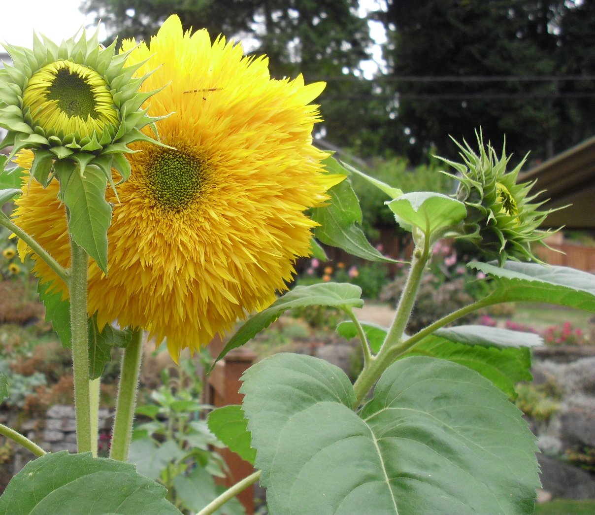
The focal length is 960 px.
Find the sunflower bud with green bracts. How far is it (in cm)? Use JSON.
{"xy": [497, 205], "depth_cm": 55.4}
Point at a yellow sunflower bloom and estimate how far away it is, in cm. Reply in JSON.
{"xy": [202, 194], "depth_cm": 49.1}
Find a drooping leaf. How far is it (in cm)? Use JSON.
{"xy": [297, 300], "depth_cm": 52.4}
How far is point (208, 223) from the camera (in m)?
0.48
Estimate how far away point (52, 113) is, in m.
0.44
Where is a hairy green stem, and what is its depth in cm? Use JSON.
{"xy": [80, 348], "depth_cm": 45.7}
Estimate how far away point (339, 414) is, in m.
0.47
